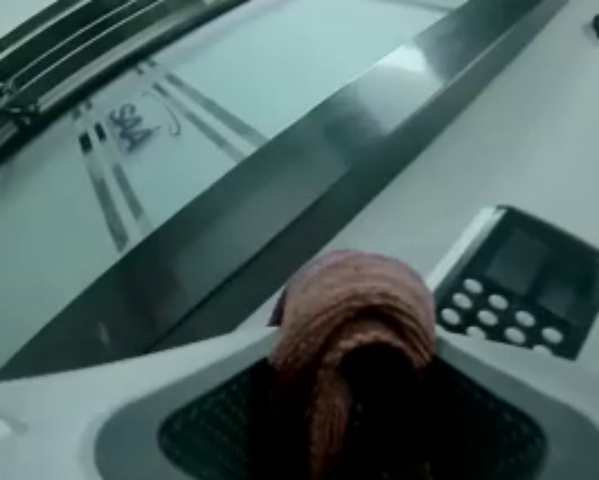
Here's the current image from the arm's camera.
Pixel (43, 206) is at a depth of 487 mm.
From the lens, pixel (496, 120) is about 239 mm away.
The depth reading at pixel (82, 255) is 388 mm.
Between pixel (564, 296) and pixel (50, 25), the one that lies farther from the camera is pixel (50, 25).
